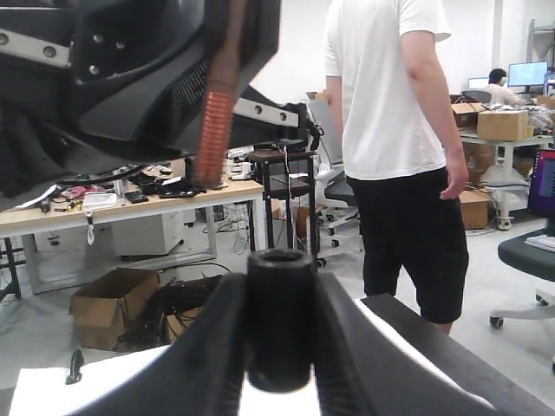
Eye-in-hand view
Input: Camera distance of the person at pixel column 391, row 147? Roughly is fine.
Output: 1.2 m
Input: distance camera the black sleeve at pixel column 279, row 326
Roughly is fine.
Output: 0.1 m
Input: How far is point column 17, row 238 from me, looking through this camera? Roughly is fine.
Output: 2.7 m
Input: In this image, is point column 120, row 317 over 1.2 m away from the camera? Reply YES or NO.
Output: YES
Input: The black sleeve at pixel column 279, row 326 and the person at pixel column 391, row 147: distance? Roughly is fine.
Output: 1.2 m
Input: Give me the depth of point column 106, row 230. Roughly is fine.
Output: 3.3 m
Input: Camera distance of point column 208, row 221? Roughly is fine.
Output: 2.9 m
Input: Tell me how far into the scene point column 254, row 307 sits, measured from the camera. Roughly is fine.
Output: 0.1 m
